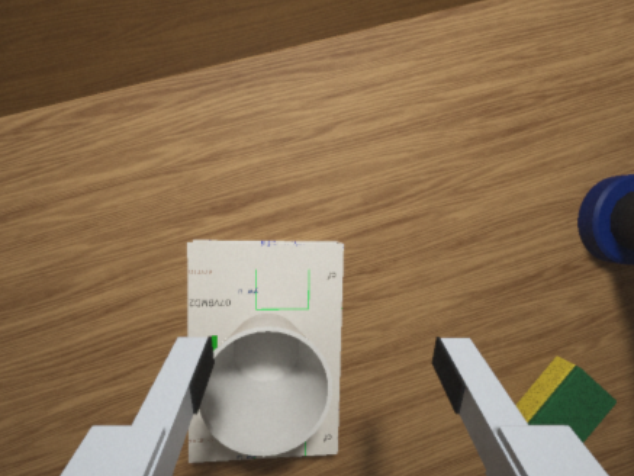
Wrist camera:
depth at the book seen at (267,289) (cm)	30.6
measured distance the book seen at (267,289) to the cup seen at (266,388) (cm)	8.3
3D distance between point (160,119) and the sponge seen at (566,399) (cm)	46.2
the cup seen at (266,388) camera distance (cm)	30.0
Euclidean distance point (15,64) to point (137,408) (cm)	110.0
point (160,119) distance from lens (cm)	30.5
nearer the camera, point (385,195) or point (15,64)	point (385,195)
